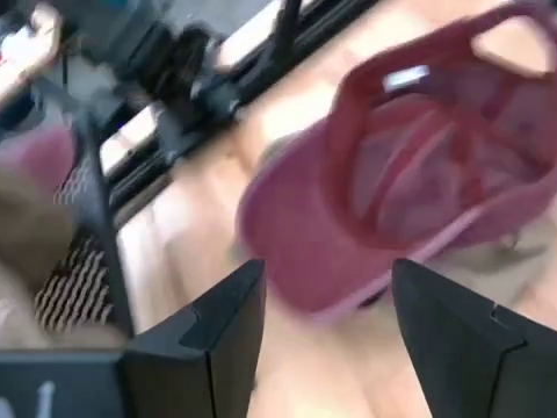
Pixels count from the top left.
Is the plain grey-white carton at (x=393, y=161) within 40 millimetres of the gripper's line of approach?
I can't spot any plain grey-white carton.
